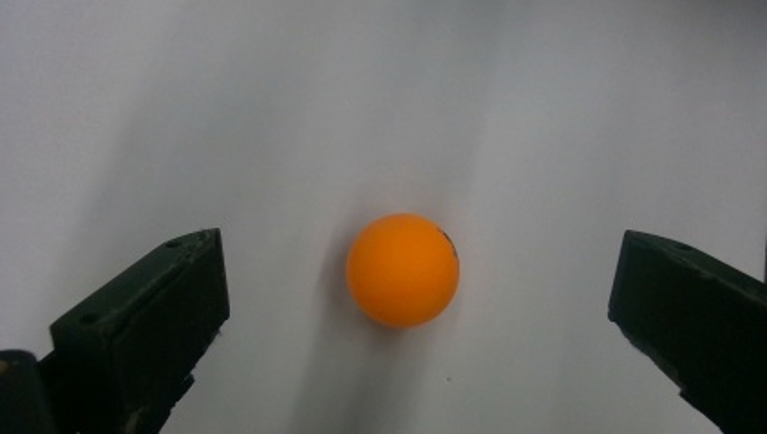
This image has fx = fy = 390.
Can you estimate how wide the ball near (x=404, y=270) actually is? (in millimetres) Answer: 39 mm
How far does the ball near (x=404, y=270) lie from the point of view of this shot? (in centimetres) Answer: 12.8 cm
